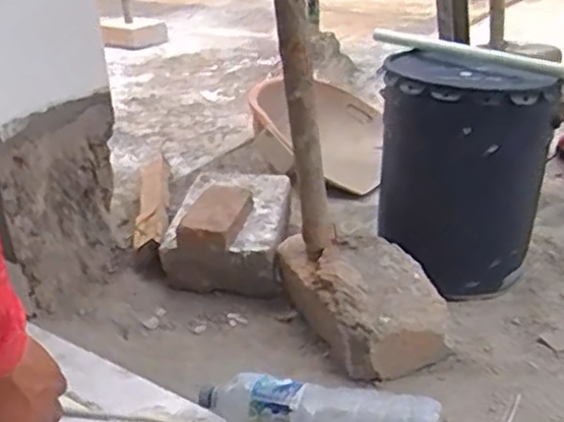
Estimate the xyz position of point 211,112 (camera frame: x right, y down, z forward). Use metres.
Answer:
(-0.223, -0.312, 2.250)

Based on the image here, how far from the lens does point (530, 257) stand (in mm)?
1346

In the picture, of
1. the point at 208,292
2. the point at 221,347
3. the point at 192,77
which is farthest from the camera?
the point at 192,77

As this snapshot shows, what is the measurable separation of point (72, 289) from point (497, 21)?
1.740m

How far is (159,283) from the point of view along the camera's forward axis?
129.0 centimetres

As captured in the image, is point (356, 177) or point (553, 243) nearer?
point (553, 243)

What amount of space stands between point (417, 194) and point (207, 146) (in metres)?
0.839

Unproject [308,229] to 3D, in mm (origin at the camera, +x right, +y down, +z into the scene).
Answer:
(43, 30, 1145)

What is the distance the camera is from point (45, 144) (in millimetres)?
1176

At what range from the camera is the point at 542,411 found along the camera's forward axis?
3.166ft

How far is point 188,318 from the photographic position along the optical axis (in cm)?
119.6

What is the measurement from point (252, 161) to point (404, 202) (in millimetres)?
714

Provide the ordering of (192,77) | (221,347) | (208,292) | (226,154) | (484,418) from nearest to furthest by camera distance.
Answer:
(484,418) → (221,347) → (208,292) → (226,154) → (192,77)

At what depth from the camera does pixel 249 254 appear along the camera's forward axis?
121.3 centimetres

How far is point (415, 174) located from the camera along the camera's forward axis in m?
1.214

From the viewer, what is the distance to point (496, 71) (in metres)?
1.149

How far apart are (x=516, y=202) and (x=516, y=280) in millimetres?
181

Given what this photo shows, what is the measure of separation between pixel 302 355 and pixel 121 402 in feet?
0.943

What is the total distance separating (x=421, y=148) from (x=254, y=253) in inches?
13.03

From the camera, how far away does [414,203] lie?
4.084 feet

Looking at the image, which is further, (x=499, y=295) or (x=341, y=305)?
(x=499, y=295)

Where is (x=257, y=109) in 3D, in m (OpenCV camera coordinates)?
(-0.059, -0.247, 1.722)

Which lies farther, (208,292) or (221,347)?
(208,292)
